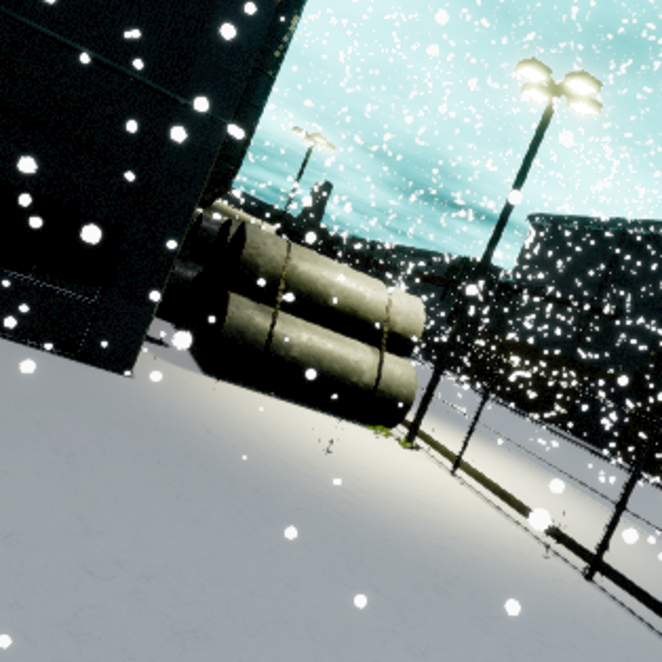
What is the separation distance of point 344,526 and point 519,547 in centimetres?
430

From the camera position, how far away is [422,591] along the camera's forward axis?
8.11m

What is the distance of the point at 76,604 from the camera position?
5.18m

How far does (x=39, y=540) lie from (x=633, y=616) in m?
9.15

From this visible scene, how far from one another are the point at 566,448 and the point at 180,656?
3553 centimetres

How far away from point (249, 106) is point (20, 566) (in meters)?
13.7

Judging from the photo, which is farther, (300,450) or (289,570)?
(300,450)

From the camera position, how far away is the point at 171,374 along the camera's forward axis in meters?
14.6

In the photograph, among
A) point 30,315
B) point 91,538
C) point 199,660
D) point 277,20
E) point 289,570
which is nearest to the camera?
point 199,660

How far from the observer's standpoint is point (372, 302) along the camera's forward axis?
18.2 m

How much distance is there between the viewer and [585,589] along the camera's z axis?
10944 millimetres

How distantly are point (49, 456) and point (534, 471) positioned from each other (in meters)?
16.8

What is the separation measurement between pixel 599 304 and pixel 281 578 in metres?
44.1

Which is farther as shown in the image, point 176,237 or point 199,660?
point 176,237

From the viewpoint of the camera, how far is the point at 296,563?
7462mm

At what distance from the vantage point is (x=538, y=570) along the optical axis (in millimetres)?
10961

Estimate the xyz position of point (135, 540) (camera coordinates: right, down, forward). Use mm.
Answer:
(-1862, 2042, 6559)

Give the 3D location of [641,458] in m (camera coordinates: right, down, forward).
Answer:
(5.44, 2.25, 11.43)

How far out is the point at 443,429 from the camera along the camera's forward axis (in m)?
22.3

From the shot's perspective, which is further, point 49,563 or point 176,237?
point 176,237

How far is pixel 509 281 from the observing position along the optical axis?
56.4 meters

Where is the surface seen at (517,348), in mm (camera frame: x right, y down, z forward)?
(15466, 1602, 54681)

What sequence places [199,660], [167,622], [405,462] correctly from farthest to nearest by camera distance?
[405,462] → [167,622] → [199,660]
